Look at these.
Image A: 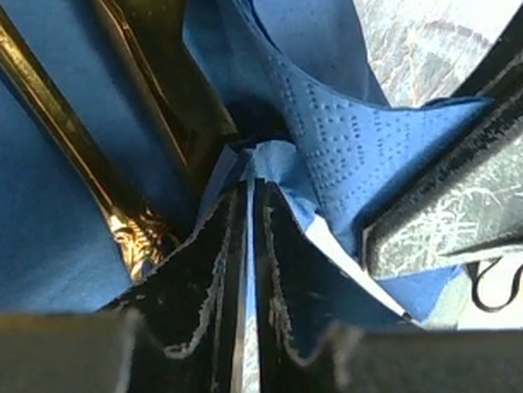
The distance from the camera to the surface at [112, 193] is 127 mm.
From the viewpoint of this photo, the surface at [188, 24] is 124 mm away.
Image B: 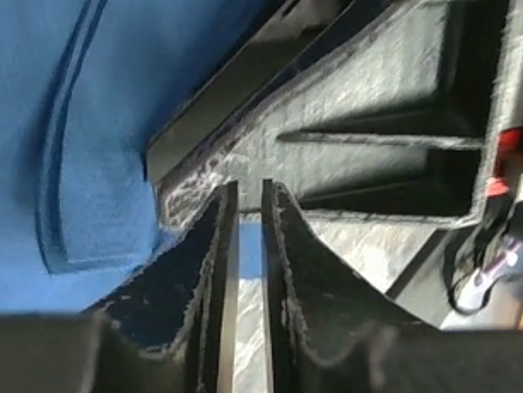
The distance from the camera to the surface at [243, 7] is 191 mm.
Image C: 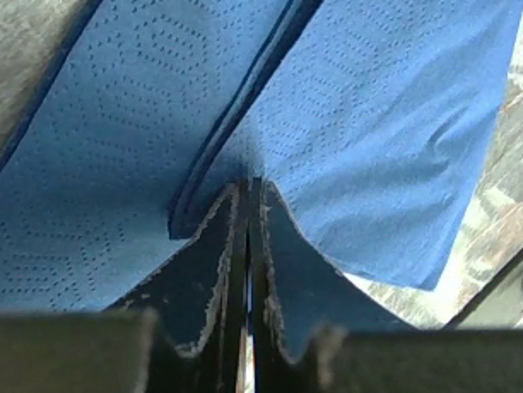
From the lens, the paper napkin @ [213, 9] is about 111 mm away.
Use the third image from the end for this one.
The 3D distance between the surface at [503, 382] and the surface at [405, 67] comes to 204 mm.
